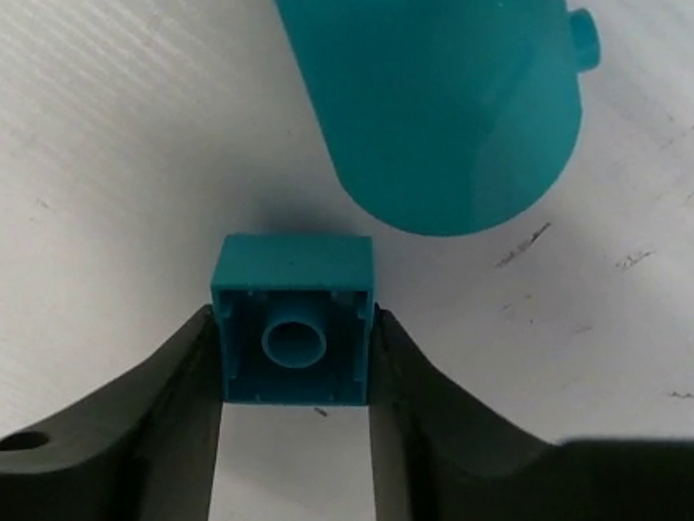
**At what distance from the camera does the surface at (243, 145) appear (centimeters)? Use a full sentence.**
Along the camera's viewing axis, the surface at (243, 145) is 13.3 cm out.

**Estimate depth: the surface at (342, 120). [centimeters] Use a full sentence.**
Looking through the camera, the surface at (342, 120) is about 9.8 cm away.

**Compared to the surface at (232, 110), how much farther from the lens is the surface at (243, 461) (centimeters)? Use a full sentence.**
The depth gap between the surface at (232, 110) and the farther surface at (243, 461) is 5.5 cm.

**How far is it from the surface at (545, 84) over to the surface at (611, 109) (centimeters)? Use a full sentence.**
Measured in 3D, the distance from the surface at (545, 84) to the surface at (611, 109) is 4.1 cm.

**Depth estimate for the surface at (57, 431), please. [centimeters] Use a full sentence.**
Relative to the camera, the surface at (57, 431) sits at a depth of 7.7 cm.

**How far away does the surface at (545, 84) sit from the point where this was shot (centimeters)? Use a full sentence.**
The distance from the camera to the surface at (545, 84) is 9.5 cm.

